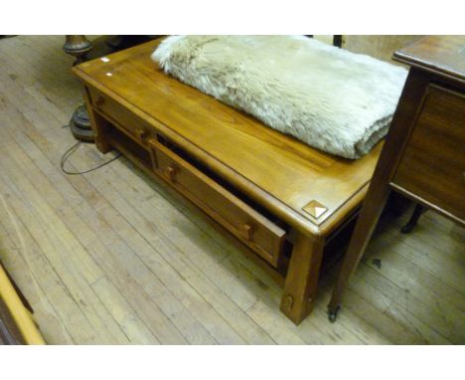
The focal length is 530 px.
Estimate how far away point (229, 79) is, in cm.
174.6
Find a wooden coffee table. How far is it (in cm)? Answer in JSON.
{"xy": [228, 165], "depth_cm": 156.6}
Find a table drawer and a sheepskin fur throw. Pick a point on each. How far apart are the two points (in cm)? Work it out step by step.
Table drawer: at (220, 204), depth ≈ 158.0 cm
Sheepskin fur throw: at (293, 86), depth ≈ 163.1 cm
Gap in the image plane ≈ 42.8 cm
Depth gap = 163.1 - 158.0 = 5.1 cm
Distance = √(gap in the image plane² + depth gap²) = √(42.8² + 5.1²) = 43.1 cm
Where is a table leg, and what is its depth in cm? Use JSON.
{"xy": [382, 180], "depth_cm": 127.9}
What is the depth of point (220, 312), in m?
1.722
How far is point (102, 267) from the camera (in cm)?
186.9
